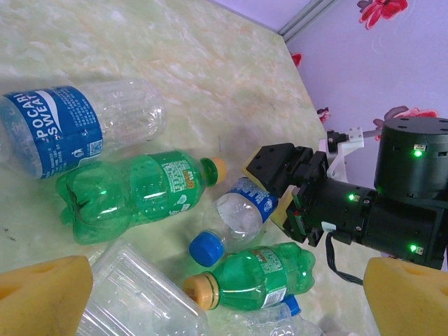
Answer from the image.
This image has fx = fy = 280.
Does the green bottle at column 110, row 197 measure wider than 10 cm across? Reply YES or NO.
NO.

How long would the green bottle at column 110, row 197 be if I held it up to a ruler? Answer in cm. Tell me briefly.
16.1 cm, roughly.

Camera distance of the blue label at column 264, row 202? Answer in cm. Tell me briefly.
I'd estimate 29.8 cm.

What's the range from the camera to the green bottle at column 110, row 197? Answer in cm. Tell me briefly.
Depth: 19.9 cm.

